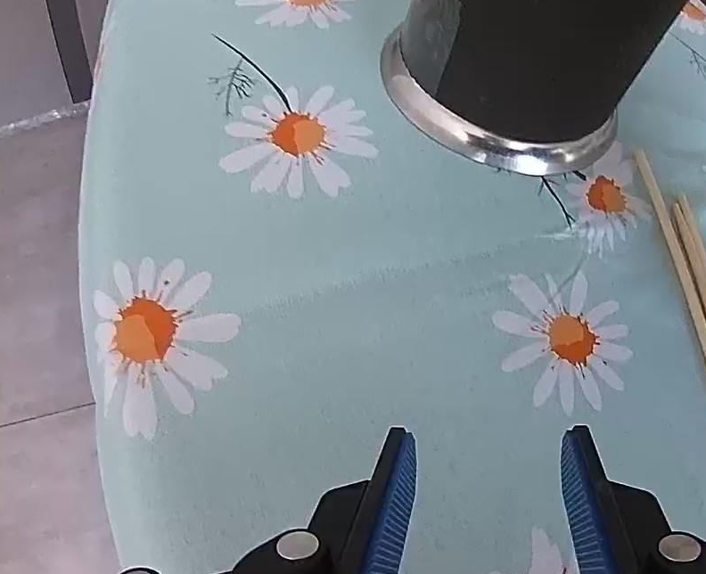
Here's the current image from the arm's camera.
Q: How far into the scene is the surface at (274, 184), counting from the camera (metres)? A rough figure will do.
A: That's 0.21 m.
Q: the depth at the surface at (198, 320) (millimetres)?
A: 177 mm, roughly.
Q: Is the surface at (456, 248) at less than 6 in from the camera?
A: no
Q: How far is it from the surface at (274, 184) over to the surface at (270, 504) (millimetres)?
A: 114 mm or so.
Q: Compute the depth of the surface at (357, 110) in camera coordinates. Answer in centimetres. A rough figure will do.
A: Estimated at 23 cm.
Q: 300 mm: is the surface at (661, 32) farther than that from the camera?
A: no
